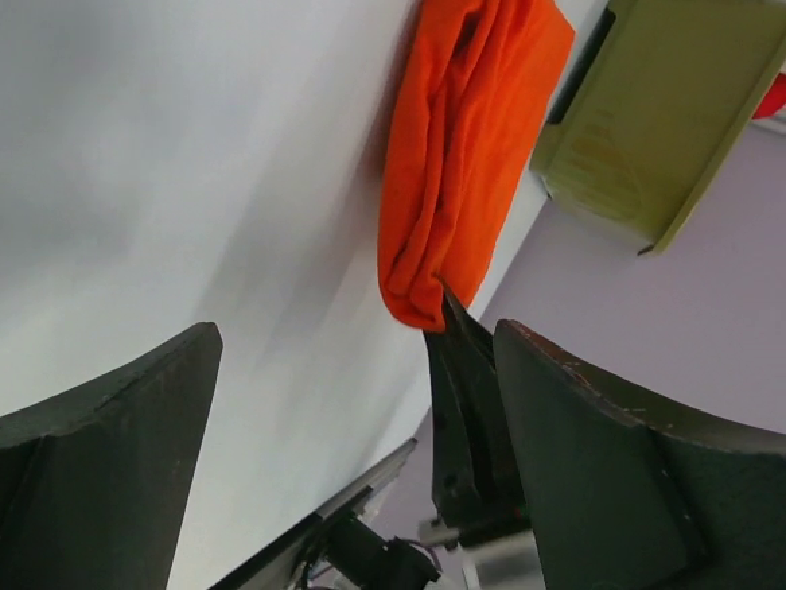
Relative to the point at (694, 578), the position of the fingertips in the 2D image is higher.
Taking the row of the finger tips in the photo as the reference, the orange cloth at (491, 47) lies above it.
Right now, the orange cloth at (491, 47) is 0.171 meters from the gripper tips.
